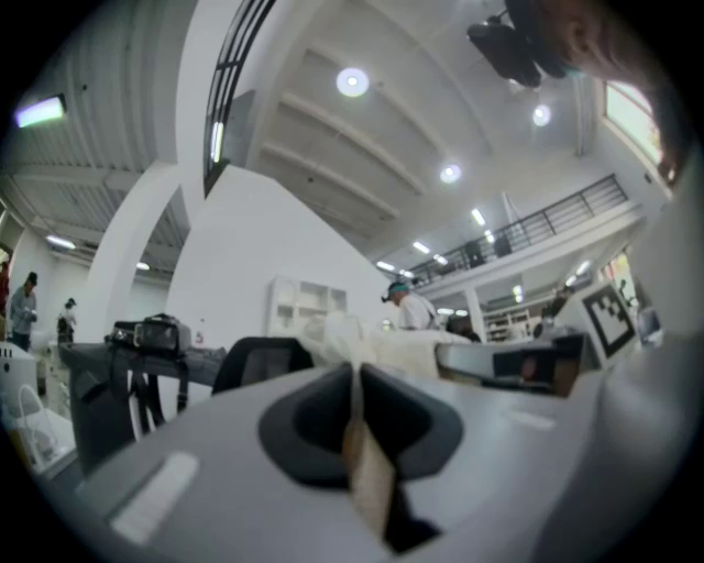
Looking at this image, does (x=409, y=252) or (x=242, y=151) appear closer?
(x=242, y=151)

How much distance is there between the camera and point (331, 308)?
6.953 feet

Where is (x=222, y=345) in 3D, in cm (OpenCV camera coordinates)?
(-127.1, 63.2, 132.6)

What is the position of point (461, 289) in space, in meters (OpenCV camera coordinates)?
(3.102, 0.223, 4.185)

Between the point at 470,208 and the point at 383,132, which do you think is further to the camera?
the point at 470,208

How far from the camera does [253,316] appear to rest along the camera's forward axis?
5.351ft

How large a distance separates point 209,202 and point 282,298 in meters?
1.625

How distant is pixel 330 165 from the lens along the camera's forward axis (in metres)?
4.430

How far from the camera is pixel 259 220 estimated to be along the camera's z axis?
2.003m

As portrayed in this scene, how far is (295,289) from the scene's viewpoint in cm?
181.3

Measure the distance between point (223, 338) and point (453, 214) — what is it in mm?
6103

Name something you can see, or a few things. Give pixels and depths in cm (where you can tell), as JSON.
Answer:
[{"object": "black chair", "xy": [254, 363], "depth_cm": 26.5}, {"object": "person", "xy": [413, 310]}]

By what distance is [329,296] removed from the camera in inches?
82.39

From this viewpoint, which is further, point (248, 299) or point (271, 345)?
point (248, 299)

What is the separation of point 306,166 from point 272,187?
8.919ft

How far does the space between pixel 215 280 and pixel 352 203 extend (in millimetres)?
5289

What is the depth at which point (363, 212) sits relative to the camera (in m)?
6.056

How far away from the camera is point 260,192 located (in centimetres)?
212.2
